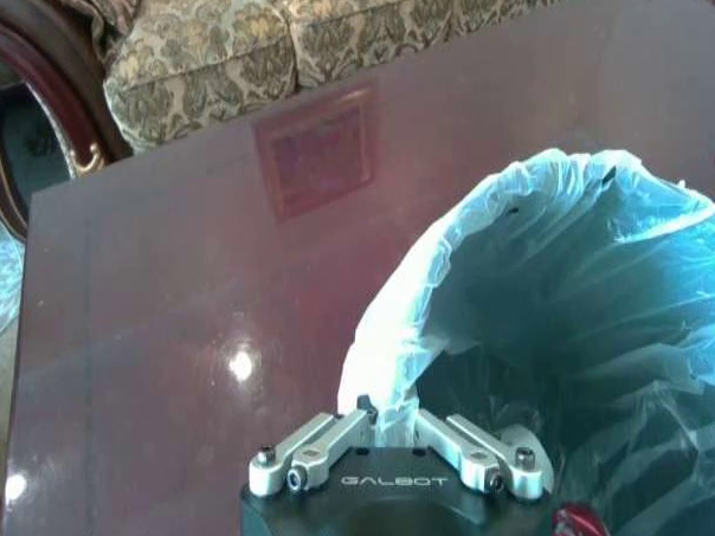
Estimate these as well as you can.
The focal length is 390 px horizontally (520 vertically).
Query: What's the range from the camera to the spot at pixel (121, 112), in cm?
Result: 105.9 cm
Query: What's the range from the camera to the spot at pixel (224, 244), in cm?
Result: 62.7 cm
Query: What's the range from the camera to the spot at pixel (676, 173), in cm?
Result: 65.1 cm
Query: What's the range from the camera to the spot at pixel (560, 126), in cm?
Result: 73.8 cm
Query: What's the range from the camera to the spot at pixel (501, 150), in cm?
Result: 70.8 cm
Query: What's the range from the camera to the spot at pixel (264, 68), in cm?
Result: 112.8 cm
